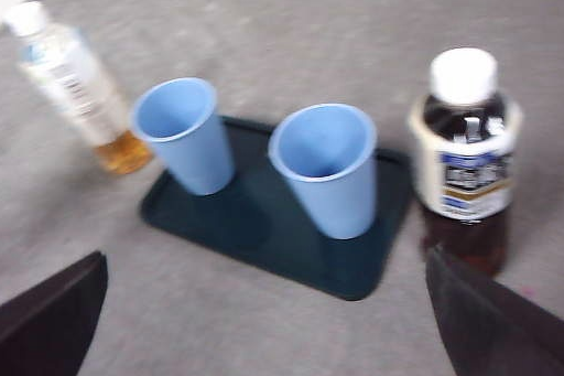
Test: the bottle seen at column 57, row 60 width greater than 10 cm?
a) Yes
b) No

b

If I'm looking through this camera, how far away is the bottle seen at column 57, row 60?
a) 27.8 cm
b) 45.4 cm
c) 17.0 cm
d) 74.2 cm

b

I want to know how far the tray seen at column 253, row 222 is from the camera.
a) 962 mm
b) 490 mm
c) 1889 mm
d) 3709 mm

b

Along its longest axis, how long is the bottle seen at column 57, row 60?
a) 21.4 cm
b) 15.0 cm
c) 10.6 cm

a

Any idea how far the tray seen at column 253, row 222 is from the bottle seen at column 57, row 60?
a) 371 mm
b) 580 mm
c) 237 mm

c

